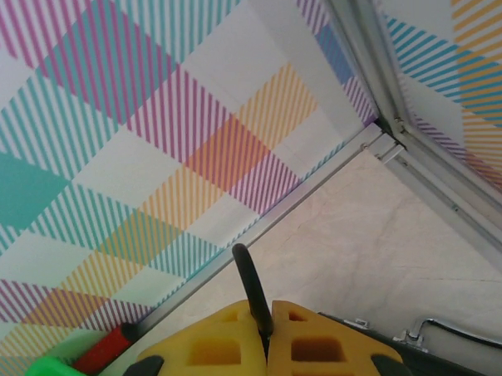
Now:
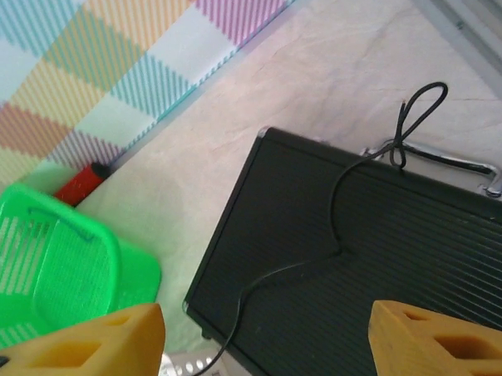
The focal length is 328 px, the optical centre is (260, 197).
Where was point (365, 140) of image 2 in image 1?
[399, 314]
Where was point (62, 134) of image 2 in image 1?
[98, 304]
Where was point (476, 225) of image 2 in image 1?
out of view
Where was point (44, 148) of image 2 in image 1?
[79, 319]
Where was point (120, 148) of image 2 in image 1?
[149, 307]
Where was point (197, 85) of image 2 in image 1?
[224, 247]
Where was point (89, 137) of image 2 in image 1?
[122, 302]
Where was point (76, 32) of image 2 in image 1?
[128, 227]
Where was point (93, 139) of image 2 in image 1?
[125, 304]
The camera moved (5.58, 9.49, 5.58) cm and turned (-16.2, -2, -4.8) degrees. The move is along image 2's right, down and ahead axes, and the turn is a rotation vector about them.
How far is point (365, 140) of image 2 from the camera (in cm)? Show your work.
Match in image 1: (399, 314)
Lens distortion: small
Corrected for the turn = (399, 314) rotated by (16.2, 2, 4.8) degrees = (398, 229)
Parallax in y = 229 - 140 = 89 px
Pixels from centre = 229 - 197 = 32 px
Depth = (focal length * move down - pixels from centre * move ahead) / parallax = (328 * 9.49 - 32 * 5.58) / 89 = (3112.72 - 178.56) / 89 = 2934.16 / 89 = 33.0 cm
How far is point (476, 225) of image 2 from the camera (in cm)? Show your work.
Match in image 1: out of view, so can't triangulate
Depth: about 20.5 cm
